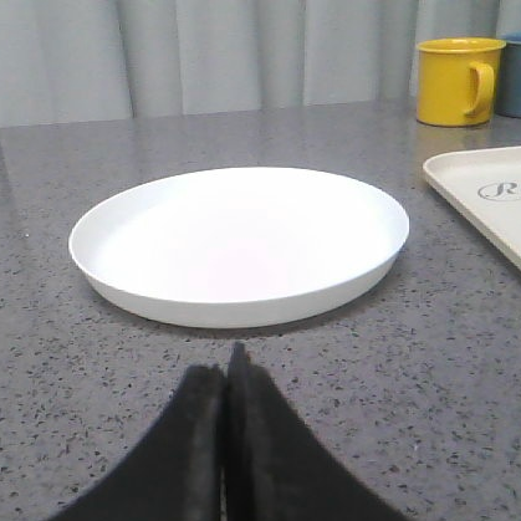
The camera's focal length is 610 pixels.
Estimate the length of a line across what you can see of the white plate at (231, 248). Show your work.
True span ≈ 16.9 cm
Edge pixels: (71, 254), (404, 240)
Span in pixels = sqrt((404 - 71)^2 + (254 - 240)^2) = 333 px
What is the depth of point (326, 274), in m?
0.316
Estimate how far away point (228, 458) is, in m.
0.104
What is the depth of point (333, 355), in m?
0.255
